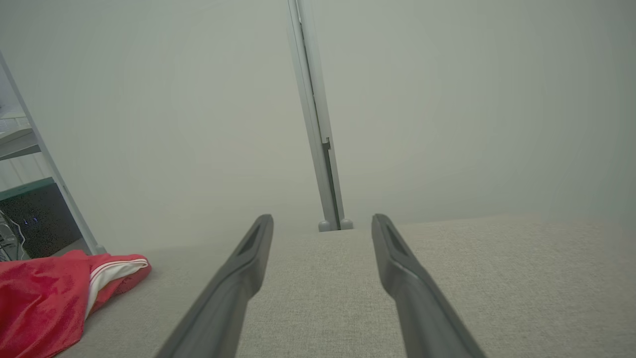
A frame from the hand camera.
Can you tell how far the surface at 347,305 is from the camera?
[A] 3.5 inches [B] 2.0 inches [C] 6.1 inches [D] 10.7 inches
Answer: D
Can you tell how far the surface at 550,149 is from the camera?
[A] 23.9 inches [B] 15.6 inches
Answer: A
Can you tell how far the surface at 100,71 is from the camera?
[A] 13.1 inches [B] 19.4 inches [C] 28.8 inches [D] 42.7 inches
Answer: C
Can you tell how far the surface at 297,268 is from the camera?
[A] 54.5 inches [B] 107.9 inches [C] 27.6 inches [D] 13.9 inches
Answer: D
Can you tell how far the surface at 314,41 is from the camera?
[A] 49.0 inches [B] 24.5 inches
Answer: B
